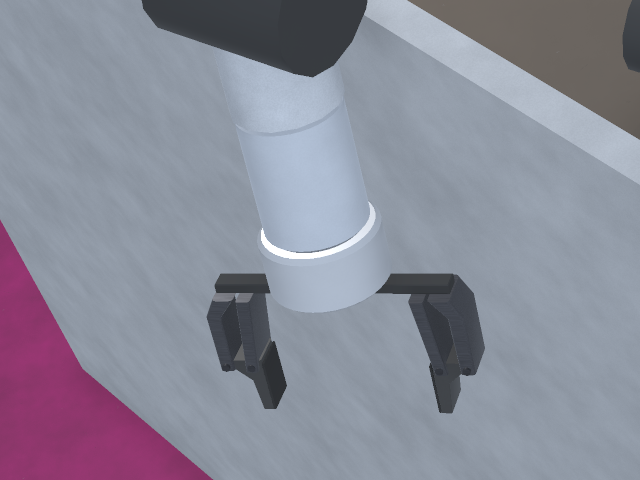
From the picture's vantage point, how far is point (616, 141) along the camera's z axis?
3.304ft

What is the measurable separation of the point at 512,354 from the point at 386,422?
1.014ft

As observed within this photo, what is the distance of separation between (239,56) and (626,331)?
0.25m

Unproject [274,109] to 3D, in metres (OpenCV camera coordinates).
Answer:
(-0.022, -0.063, 1.050)

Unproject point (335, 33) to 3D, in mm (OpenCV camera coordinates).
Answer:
(7, -99, 1039)

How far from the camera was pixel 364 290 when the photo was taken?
3.646 ft

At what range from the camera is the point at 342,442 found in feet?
5.55

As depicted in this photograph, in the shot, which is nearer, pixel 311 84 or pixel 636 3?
pixel 311 84

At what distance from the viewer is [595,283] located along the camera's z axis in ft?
3.62

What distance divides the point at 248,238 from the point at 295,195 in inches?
17.17

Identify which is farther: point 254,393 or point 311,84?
point 254,393

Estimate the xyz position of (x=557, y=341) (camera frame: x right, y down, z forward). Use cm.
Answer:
(13.1, 5.6, 119.8)

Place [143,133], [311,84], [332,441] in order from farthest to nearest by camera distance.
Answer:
[332,441] → [143,133] → [311,84]

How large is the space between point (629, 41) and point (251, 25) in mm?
476

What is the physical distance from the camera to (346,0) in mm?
1038

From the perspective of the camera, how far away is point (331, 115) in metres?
1.06

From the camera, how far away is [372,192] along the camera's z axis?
126.1 centimetres

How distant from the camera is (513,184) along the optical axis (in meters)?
1.10

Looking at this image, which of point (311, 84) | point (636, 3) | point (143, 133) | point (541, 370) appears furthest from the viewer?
point (143, 133)

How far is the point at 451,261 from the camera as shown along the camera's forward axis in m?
1.24

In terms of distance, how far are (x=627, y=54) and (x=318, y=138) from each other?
0.42m

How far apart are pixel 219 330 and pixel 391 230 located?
0.16m

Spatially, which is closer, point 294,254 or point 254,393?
point 294,254
